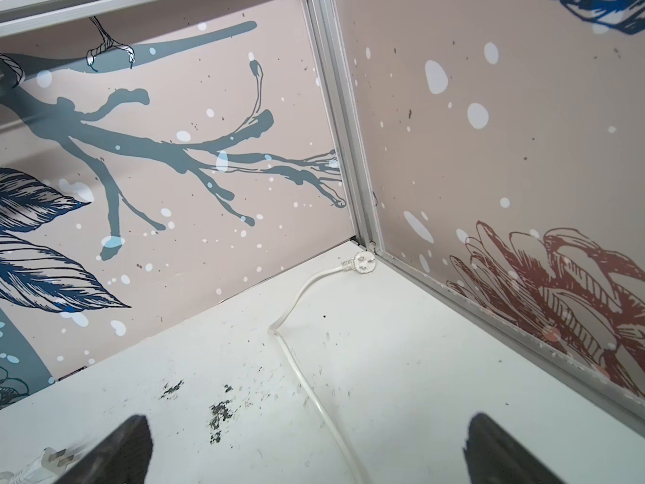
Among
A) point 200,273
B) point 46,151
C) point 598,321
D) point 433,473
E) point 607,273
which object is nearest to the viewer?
point 433,473

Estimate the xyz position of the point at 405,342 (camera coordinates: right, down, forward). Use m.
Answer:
(0.090, 0.103, 0.354)

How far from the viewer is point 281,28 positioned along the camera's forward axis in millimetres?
481

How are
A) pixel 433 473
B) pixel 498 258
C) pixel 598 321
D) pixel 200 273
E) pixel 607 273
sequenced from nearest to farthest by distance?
pixel 433 473 → pixel 607 273 → pixel 598 321 → pixel 498 258 → pixel 200 273

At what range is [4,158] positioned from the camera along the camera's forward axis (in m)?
0.40

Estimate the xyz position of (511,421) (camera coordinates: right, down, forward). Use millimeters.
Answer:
(148, 133, 257)

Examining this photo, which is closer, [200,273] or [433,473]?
[433,473]

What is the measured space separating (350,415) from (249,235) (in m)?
0.34

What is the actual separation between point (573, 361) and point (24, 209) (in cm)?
68.7

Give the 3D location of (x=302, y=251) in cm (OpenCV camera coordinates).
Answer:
(-4.0, 1.7, 60.3)

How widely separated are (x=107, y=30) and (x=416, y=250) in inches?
20.38

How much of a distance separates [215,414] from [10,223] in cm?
37.8

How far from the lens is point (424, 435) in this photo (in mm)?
265

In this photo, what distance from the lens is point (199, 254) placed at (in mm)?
530

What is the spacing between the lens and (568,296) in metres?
0.31

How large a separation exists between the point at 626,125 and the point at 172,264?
54.6cm

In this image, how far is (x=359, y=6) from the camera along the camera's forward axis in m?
0.41

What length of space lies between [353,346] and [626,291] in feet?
0.79

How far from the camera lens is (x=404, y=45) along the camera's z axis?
0.36 meters

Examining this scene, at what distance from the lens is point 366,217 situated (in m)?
0.61

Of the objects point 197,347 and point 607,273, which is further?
point 197,347

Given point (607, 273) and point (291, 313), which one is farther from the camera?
point (291, 313)

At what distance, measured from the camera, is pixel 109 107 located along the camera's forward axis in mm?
428
